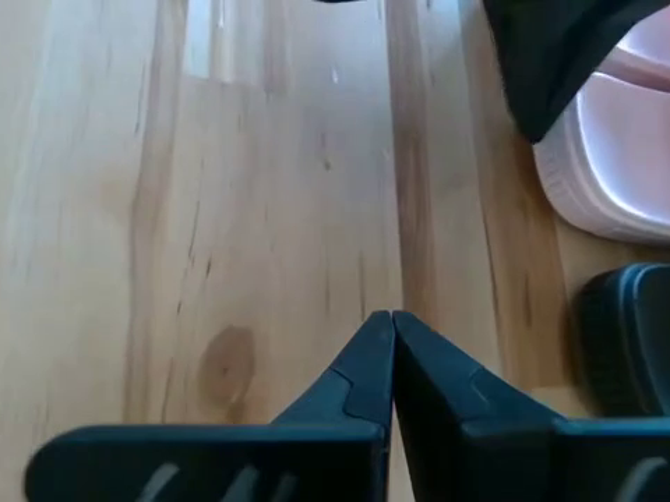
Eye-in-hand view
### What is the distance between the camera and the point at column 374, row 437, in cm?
3.5 cm.

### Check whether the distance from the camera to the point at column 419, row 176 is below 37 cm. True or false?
True.

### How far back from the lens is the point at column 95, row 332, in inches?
5.4 in.

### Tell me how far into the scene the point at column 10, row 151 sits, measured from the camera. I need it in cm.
14.0 cm.

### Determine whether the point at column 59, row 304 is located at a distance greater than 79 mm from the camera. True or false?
True.

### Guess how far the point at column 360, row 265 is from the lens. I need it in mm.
174 mm.

